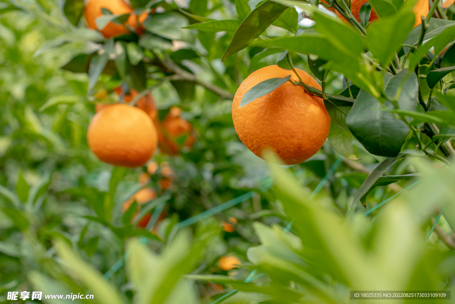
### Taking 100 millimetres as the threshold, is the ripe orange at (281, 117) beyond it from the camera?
yes

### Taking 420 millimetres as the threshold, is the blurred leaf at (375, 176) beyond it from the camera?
no

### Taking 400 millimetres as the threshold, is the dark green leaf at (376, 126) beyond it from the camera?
no

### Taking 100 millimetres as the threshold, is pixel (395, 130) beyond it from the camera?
yes

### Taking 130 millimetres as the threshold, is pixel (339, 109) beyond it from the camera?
yes

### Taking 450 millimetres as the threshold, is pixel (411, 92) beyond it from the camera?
no

